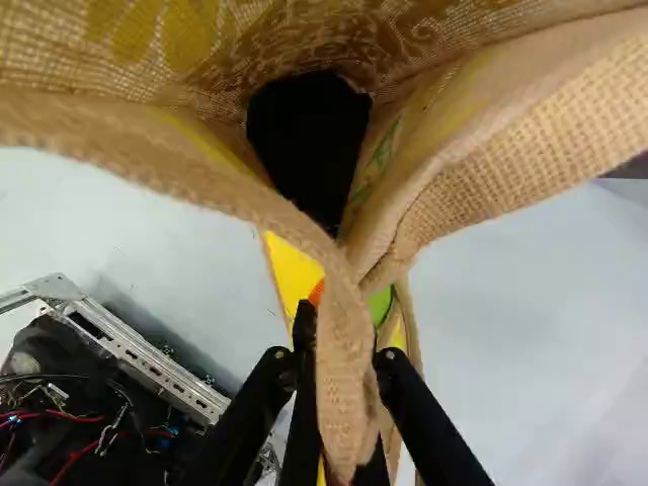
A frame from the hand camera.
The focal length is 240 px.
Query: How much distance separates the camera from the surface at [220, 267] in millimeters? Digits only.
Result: 458
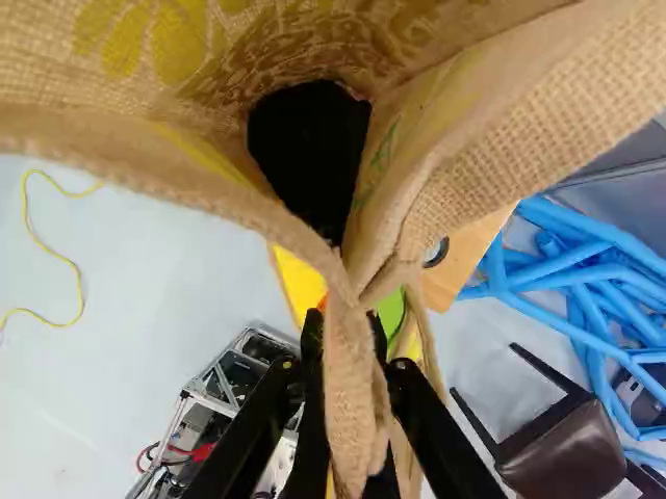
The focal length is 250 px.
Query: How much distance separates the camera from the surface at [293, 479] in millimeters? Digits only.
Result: 80
